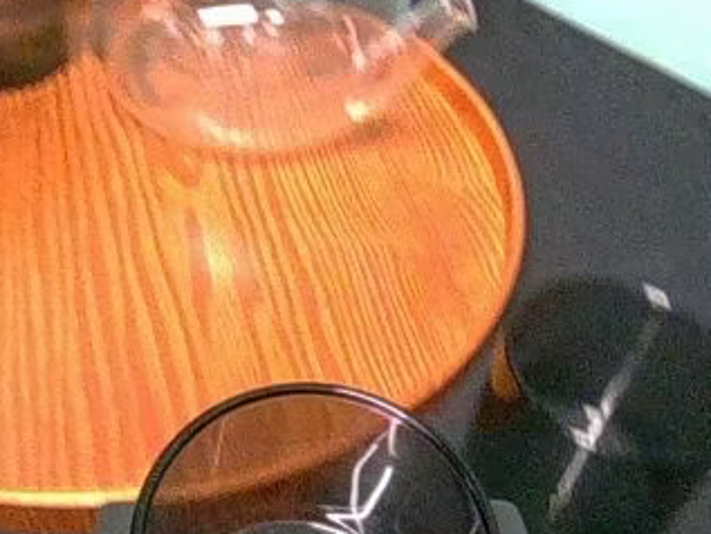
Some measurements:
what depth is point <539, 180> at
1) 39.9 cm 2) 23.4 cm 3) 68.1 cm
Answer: 1
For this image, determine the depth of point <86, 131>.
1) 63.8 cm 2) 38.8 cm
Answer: 2
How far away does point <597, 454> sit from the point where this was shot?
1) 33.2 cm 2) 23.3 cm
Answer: 2
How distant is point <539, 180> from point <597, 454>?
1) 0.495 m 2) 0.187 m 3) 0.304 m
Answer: 2
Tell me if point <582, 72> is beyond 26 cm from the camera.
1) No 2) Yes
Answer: 2
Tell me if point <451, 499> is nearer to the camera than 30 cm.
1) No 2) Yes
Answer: 2
